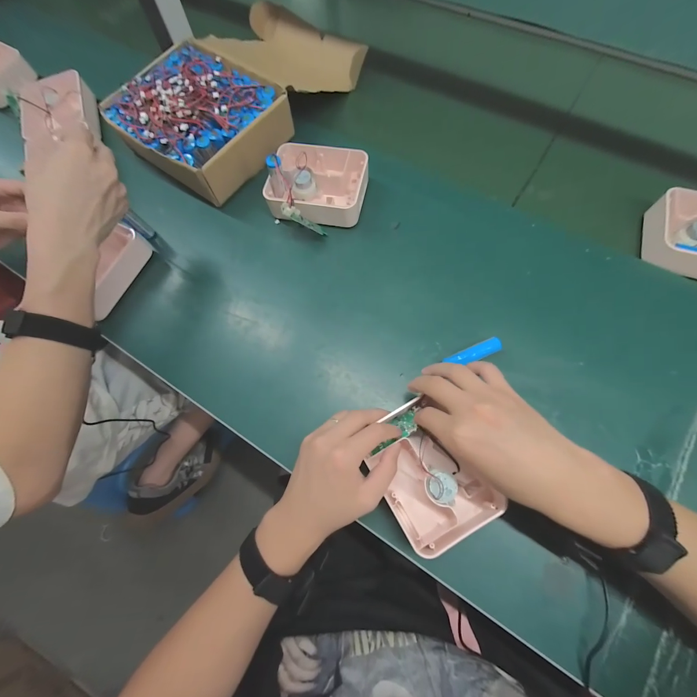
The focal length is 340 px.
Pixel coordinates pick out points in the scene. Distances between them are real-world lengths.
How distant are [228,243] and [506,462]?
0.445 metres

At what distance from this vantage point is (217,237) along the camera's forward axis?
49.7cm

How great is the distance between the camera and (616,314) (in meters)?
0.394

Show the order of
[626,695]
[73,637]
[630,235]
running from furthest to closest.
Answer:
[73,637]
[630,235]
[626,695]

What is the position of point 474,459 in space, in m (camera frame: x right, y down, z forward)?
(0.098, 0.087, 0.265)

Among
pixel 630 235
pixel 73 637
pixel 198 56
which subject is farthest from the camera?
pixel 73 637

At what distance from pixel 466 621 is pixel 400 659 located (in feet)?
0.379

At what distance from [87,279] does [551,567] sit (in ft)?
1.772

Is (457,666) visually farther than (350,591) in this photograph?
No

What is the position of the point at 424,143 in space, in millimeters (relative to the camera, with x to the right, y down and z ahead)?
(112, -304, 503)

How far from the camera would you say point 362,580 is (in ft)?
1.544

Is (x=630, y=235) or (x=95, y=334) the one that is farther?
(x=630, y=235)

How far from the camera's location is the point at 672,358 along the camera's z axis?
377mm

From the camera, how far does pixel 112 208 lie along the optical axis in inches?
14.18

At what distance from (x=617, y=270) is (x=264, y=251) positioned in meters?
0.453

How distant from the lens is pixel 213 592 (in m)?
0.308

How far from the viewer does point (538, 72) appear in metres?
0.707

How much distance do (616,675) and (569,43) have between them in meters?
0.941

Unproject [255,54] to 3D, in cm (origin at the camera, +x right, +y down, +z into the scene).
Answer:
(-14.4, -45.4, 52.4)

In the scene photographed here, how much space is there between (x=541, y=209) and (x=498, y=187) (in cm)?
6.8

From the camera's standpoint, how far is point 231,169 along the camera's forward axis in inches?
18.44

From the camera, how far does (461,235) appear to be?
45.9 centimetres
